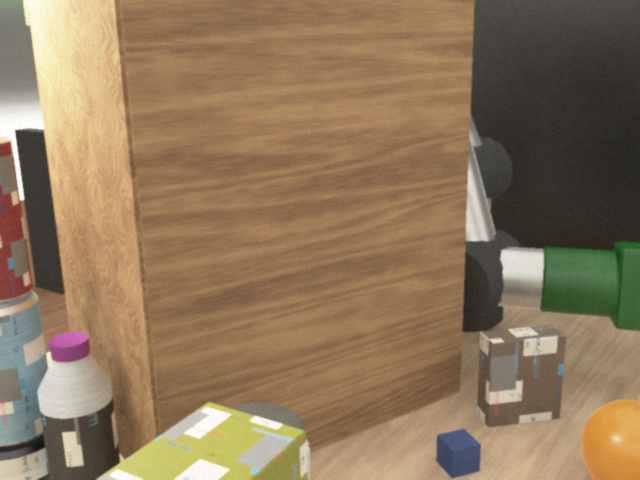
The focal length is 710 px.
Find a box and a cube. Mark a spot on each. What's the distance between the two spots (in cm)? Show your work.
Box: at (520, 375), depth ≈ 66.3 cm
Cube: at (458, 453), depth ≈ 59.2 cm
Offset in the image plane ≈ 8.9 cm
Depth offset = 66.3 - 59.2 = 7.1 cm
Straight-line distance = sqrt(offset in the image plane^2 + depth offset^2) = sqrt(8.9^2 + 7.1^2) = 11.4 cm
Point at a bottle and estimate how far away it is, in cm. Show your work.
Pixel: (77, 412)
Edge pixels: (40, 411), (113, 402)
Apparent size = sqrt((113 - 40)^2 + (411 - 402)^2) = 74 px
Physical size ≈ 5.6 cm
Distance = focal length * physical size / apparent size = 710 * 5.6 / 74 = 53.7 cm
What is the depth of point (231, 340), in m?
0.563
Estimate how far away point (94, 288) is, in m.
0.618
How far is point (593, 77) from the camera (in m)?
1.054
